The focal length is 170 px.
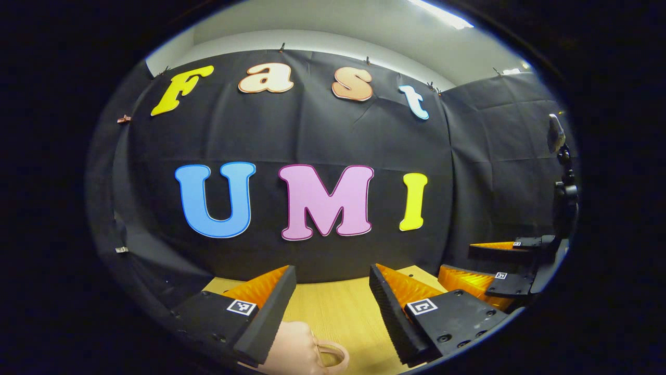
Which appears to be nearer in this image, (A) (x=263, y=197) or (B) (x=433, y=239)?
(A) (x=263, y=197)

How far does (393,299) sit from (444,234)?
41.51 inches

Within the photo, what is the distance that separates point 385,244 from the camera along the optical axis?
0.737 meters

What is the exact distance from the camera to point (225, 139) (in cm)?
50.0

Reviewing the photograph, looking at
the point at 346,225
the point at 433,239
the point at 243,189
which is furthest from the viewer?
the point at 433,239

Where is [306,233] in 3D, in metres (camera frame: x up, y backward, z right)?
(-0.180, -0.617, -0.114)

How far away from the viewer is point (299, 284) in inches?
24.06

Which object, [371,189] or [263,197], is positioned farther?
[371,189]

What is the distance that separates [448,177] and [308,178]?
0.855m

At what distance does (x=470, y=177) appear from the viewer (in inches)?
33.45

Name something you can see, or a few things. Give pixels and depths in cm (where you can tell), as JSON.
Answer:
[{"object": "wooden table", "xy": [338, 307], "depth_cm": 45.8}, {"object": "pale pink suitcase", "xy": [299, 351]}]

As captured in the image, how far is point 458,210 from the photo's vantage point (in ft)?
2.891

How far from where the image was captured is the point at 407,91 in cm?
81.0

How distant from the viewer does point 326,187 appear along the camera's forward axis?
0.636 m

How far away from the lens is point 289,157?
0.588m

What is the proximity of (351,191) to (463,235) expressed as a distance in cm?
85.6

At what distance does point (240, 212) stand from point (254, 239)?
5.37 inches

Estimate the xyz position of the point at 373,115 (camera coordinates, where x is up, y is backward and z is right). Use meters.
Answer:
(0.413, -0.722, 0.175)
